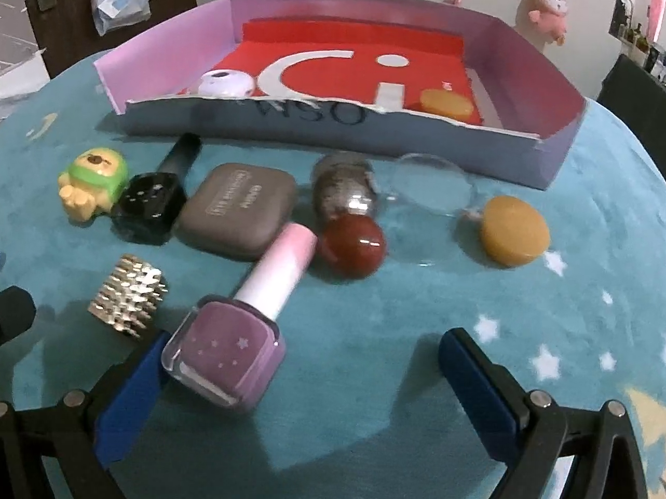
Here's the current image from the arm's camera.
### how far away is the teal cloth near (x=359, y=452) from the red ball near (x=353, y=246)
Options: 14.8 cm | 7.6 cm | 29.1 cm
7.6 cm

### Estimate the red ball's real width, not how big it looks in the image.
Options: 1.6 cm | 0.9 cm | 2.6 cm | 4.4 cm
2.6 cm

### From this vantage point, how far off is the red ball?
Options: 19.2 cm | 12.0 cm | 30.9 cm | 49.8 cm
12.0 cm

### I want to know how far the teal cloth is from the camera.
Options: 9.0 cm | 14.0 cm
9.0 cm

